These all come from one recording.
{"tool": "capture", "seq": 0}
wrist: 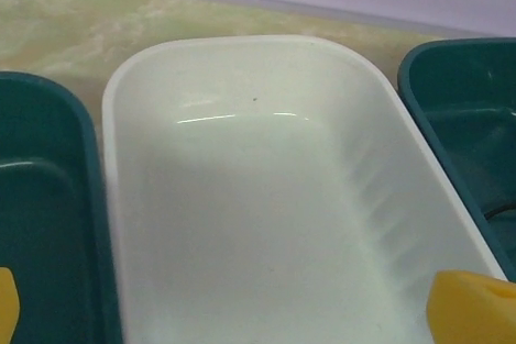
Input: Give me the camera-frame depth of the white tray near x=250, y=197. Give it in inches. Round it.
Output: Judging by eye, the white tray near x=250, y=197 is 10 inches from the camera.
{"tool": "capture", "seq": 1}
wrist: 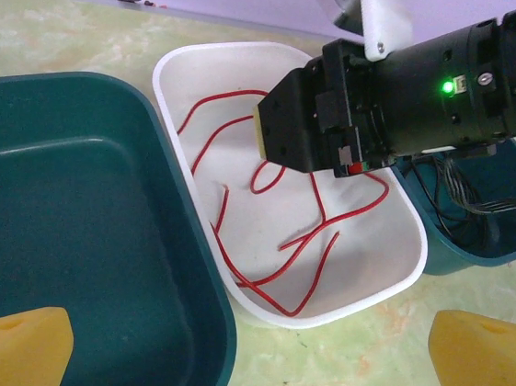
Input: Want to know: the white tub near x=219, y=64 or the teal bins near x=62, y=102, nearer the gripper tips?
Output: Given the white tub near x=219, y=64 and the teal bins near x=62, y=102, the closer one to the gripper is the teal bins.
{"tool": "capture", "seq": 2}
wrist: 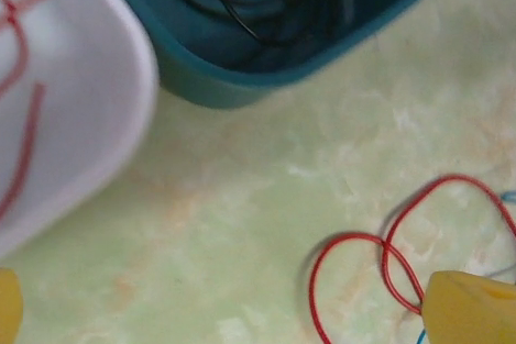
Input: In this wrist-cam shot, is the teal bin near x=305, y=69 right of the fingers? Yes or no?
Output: yes
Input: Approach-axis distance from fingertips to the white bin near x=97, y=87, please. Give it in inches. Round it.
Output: The axial distance from the jaws to the white bin near x=97, y=87 is 5 inches.
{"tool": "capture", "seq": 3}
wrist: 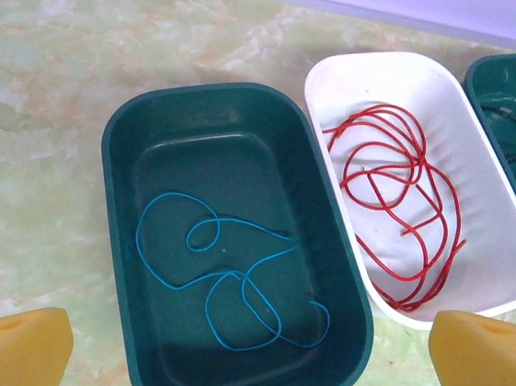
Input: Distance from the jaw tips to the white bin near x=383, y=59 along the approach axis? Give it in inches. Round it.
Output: The fingertips would draw level with the white bin near x=383, y=59 after a forward move of 12 inches.
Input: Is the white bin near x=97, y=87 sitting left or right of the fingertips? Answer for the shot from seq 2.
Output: To line up with the white bin near x=97, y=87, the gripper must shift left.
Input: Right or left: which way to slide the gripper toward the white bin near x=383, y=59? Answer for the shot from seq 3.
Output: The side of the gripper that the white bin near x=383, y=59 is on is the right.
